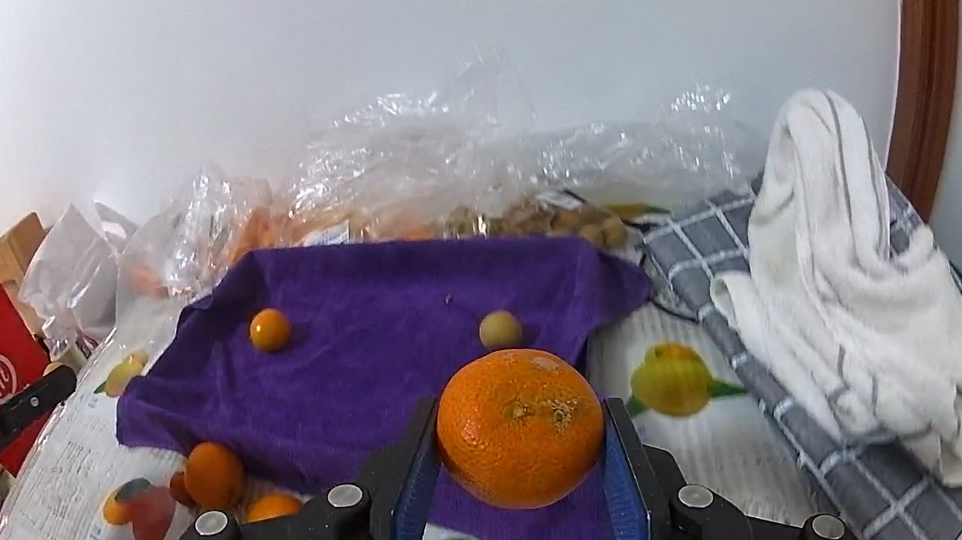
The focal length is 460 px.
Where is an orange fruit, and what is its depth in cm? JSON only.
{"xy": [520, 425], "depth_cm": 9.7}
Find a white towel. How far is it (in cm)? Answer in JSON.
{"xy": [866, 332], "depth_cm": 19.1}
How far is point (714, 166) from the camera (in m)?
0.278
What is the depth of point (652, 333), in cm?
31.1
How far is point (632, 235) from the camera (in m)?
0.397
